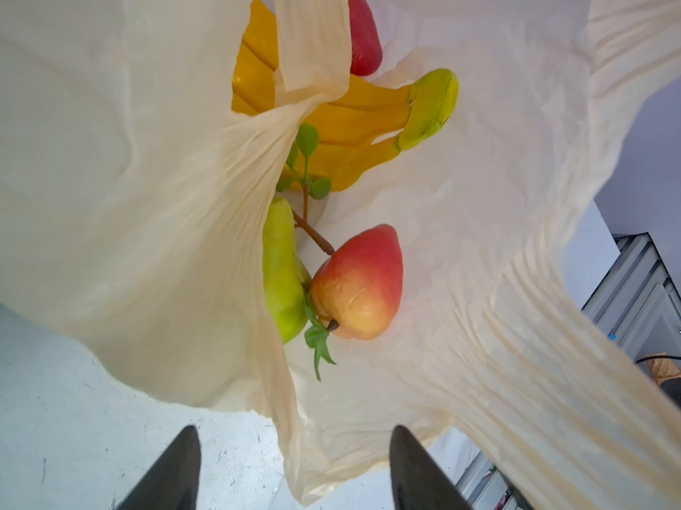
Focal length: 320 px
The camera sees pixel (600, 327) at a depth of 453 millimeters.
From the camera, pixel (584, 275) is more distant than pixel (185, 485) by 379 millimeters.
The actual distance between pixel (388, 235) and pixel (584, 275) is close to 379 millimeters.
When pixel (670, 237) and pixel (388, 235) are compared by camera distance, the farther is pixel (670, 237).
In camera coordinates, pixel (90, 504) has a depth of 178 millimeters.
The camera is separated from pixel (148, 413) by 200 millimeters.
